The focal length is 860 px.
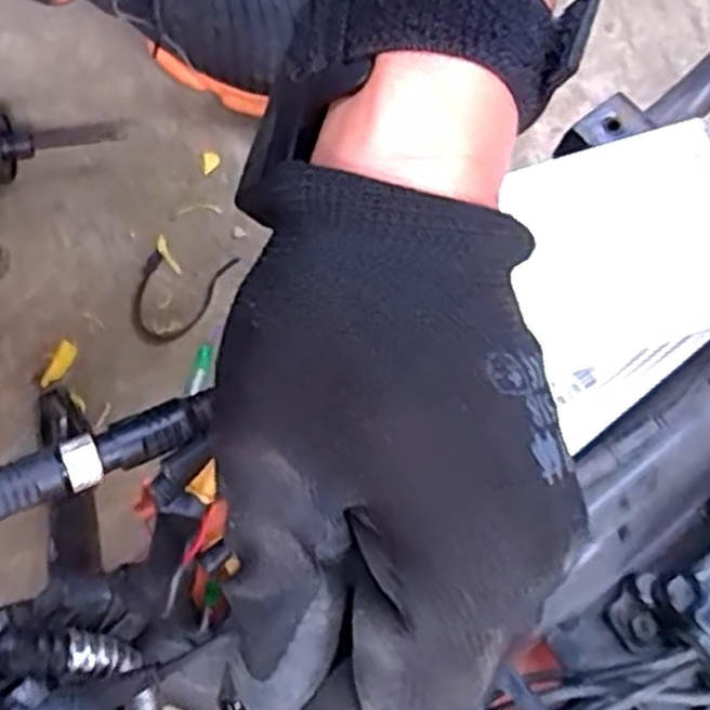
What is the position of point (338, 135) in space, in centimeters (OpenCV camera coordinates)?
(-0.4, -4.9, 18.7)

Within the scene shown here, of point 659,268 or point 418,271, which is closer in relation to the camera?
point 418,271

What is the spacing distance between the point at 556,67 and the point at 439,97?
0.03 meters

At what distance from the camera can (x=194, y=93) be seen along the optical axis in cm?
57.4

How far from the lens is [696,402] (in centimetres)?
35.3

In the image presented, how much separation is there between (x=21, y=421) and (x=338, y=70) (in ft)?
1.36

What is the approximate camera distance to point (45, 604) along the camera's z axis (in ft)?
0.91

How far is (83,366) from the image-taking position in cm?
53.7

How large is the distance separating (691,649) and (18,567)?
1.229ft

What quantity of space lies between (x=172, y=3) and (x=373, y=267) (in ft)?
1.33

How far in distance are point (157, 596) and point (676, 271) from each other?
0.685 ft

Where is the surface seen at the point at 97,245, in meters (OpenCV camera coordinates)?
(-0.173, -0.074, 0.552)

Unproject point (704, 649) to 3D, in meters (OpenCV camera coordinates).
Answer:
(0.110, 0.093, 0.314)

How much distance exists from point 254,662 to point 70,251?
0.41m

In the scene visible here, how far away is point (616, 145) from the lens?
32.6cm

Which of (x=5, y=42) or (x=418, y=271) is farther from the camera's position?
(x=5, y=42)

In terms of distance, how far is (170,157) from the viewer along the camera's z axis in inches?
22.25

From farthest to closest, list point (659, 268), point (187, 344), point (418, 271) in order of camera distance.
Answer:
point (187, 344) > point (659, 268) > point (418, 271)

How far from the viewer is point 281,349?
177mm

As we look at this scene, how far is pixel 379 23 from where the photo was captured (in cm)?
17.9

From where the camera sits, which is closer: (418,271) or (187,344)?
(418,271)

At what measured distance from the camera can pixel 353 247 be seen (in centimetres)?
17.3

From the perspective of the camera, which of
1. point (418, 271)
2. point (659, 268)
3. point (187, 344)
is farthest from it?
point (187, 344)
